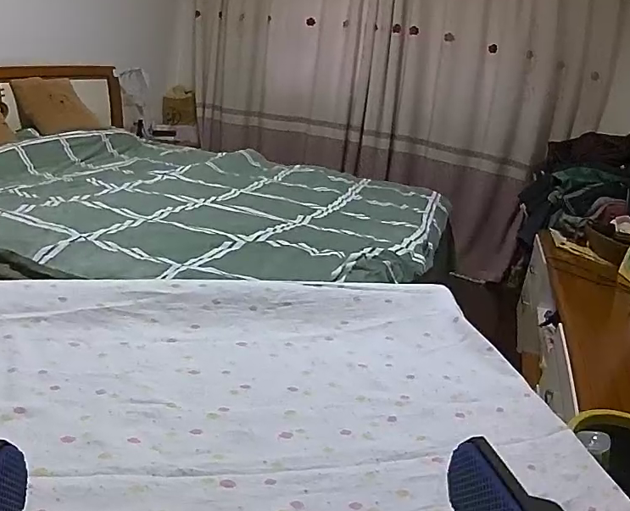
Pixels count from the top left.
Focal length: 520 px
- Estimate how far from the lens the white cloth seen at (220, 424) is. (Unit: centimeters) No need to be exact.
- The camera is 39 cm from the white cloth seen at (220, 424).
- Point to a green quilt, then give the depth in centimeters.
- (152, 196), 176 cm
